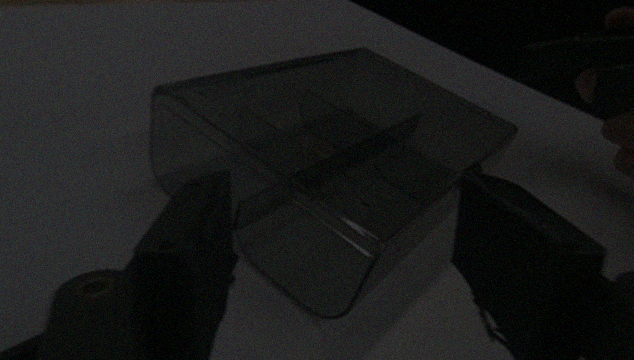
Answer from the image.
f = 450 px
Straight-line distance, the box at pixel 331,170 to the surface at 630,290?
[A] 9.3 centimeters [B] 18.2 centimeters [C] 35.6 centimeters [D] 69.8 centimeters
[B] 18.2 centimeters
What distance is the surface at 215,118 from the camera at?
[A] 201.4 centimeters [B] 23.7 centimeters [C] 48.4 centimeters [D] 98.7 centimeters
[B] 23.7 centimeters
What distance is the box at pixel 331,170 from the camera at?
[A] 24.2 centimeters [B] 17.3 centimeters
[A] 24.2 centimeters
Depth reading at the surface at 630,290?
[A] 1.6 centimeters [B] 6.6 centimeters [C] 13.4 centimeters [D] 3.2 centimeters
[B] 6.6 centimeters
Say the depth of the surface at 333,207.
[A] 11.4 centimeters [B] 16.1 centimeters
[B] 16.1 centimeters
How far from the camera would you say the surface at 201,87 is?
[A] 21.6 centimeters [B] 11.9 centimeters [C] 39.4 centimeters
[A] 21.6 centimeters
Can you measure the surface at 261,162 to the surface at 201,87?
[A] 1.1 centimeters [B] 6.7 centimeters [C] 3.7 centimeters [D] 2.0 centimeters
[B] 6.7 centimeters
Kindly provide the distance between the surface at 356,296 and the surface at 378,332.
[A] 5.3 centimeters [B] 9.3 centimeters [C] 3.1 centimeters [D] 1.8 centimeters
[C] 3.1 centimeters
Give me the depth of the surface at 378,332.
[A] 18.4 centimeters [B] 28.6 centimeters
[A] 18.4 centimeters
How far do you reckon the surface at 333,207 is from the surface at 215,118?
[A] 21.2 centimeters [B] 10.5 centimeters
[B] 10.5 centimeters
